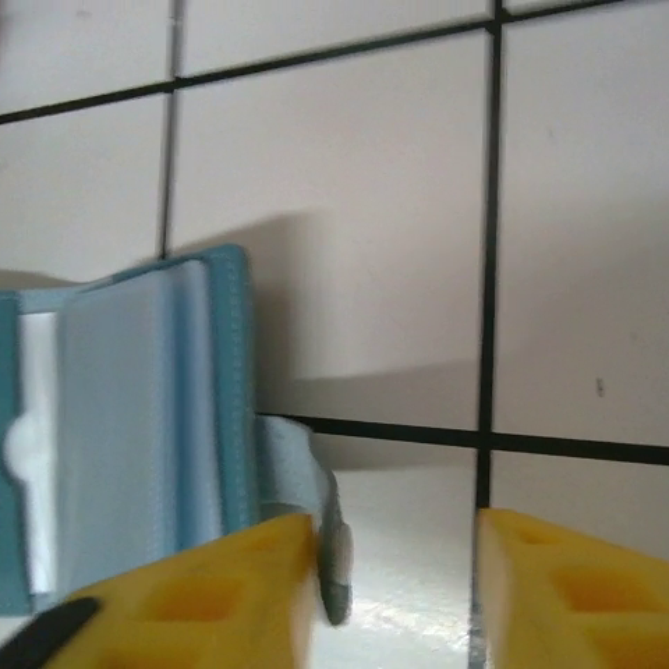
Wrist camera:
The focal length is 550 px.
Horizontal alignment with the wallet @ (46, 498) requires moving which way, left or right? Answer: Left
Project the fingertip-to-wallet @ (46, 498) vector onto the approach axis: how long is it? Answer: Approx. 6.5 centimetres
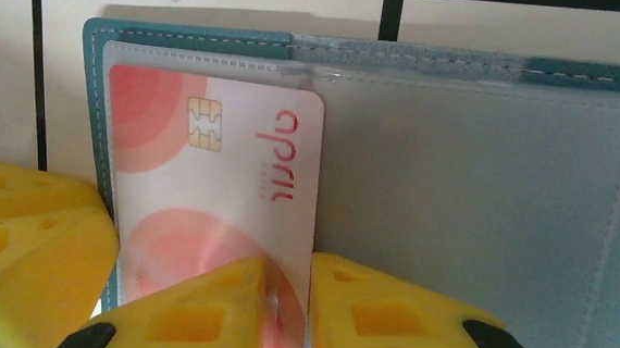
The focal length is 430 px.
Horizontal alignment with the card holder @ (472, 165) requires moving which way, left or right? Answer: Right
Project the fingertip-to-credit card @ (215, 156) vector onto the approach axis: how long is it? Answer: Approx. 1.5 centimetres
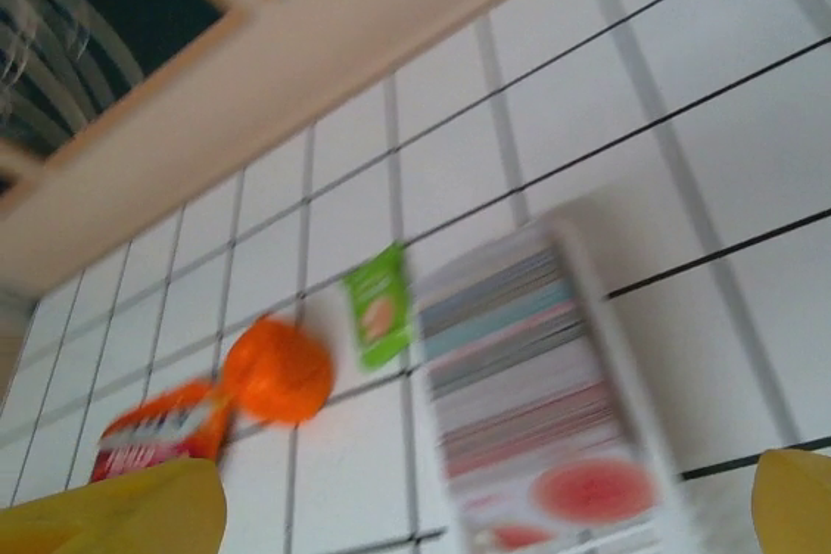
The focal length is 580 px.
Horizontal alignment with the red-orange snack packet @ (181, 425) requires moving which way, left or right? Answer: Left
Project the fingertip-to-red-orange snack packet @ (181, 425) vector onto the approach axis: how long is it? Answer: Approx. 26.2 centimetres
